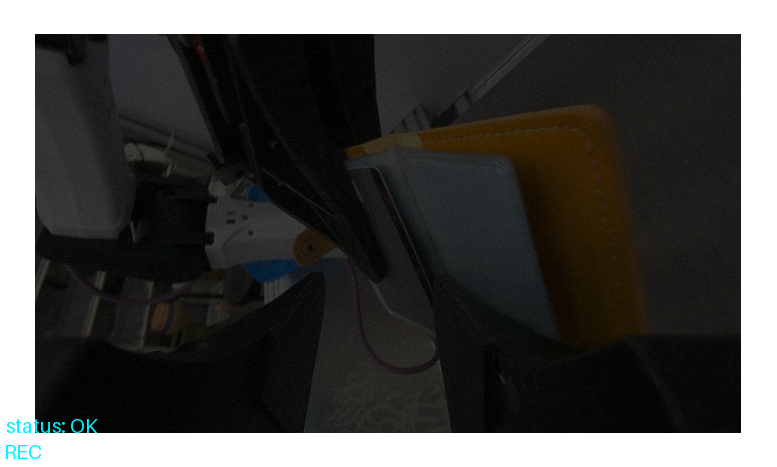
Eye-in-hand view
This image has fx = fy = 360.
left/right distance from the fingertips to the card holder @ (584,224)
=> Should be 5.4 cm to the right.
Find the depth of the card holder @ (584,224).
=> About 9.2 cm from the camera.
